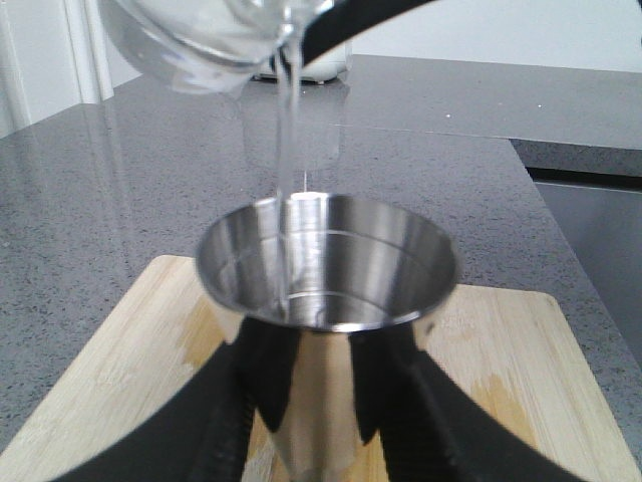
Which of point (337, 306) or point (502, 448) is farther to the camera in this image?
point (337, 306)

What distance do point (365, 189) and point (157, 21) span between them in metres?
0.445

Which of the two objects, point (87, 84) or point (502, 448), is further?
point (87, 84)

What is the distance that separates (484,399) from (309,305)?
0.581 feet

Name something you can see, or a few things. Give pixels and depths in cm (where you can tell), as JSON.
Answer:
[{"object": "steel jigger", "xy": [371, 251], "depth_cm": 11.0}, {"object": "clear glass beaker", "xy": [201, 40]}]

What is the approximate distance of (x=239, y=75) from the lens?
0.089m

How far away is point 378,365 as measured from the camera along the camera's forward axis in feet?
0.257

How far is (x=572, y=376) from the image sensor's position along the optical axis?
27.0 centimetres

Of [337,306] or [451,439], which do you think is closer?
[451,439]

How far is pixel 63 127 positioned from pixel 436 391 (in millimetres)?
680

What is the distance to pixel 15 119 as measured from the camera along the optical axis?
632 millimetres

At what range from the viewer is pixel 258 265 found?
0.107 m

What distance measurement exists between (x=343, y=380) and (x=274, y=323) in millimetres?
16

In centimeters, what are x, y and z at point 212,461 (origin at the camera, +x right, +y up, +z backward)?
(-1.7, -3.7, -7.7)

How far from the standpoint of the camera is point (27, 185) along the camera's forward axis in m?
0.490

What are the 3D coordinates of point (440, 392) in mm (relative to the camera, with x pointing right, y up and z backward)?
(21, -29, -86)

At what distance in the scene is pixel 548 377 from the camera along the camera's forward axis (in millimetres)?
269

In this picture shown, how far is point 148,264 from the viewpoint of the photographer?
13.71 inches
